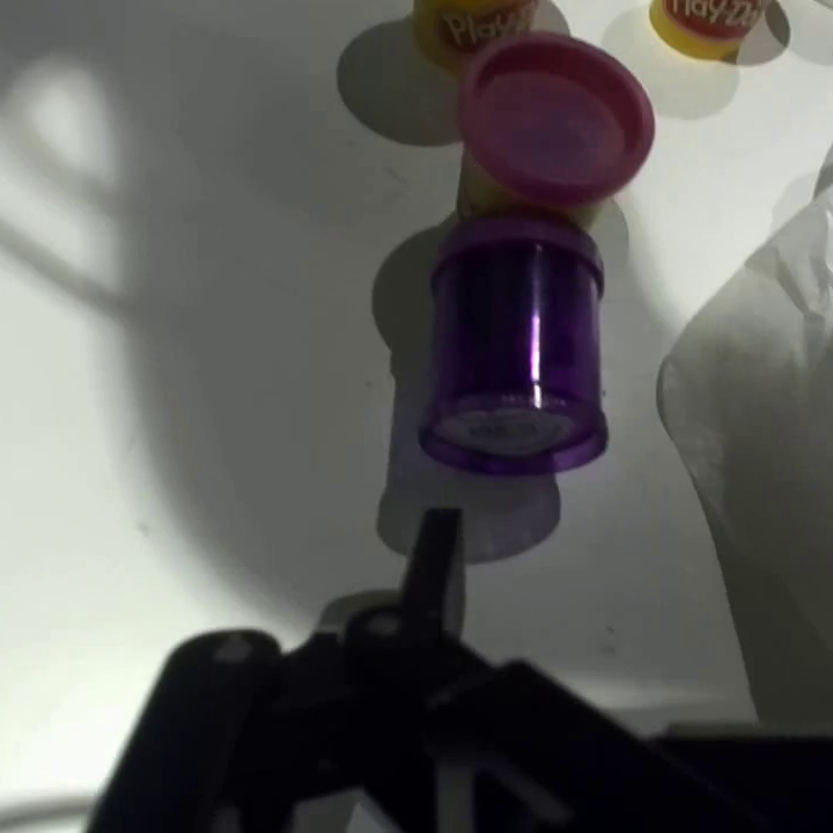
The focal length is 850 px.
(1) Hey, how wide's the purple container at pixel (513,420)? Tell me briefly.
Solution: The true width of the purple container at pixel (513,420) is 3.9 cm.
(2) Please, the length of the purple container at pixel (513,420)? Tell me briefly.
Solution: Measured end to end, the purple container at pixel (513,420) is approximately 6.3 cm.
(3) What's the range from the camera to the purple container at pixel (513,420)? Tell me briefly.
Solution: In camera coordinates, the purple container at pixel (513,420) has a depth of 19.4 cm.
